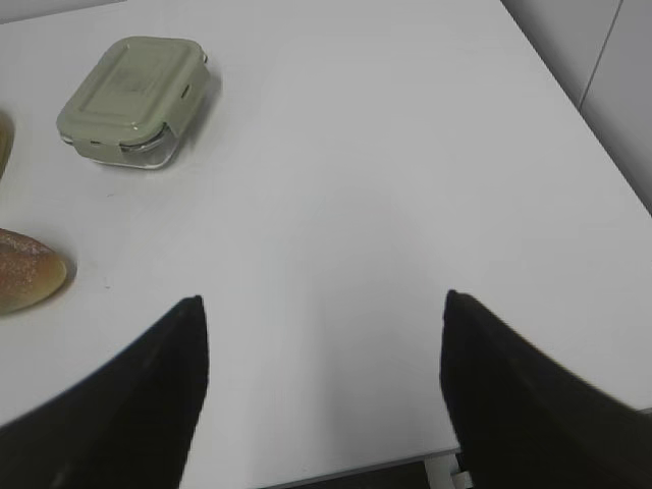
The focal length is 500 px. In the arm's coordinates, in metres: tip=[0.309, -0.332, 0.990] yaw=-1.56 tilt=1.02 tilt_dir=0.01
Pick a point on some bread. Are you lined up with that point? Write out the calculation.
Bread: pixel (33, 270)
Where the gripper would land if lowered vertically: (322, 472)
Error right in the picture: about -0.208 m
Error up in the picture: about 0.135 m
Picture right, in the arm's axes = (cos(yaw), sin(yaw)) = (cos(-1.56), sin(-1.56)) = (0.011, -1.000)
Picture up, in the arm's axes = (-sin(yaw), cos(yaw)) = (1.000, 0.011)
Move = error right * picture right + error up * picture up = -0.208 * (0.011, -1.000) + 0.135 * (1.000, 0.011) = (0.133, 0.209) m
New position = tip + move = (0.309, -0.332) + (0.133, 0.209) = (0.442, -0.123) m
Distance to move = sqrt(0.133^2 + 0.209^2) = 0.248 m
Lined up (within 0.02 m)? 0.248 >= 0.02, so no
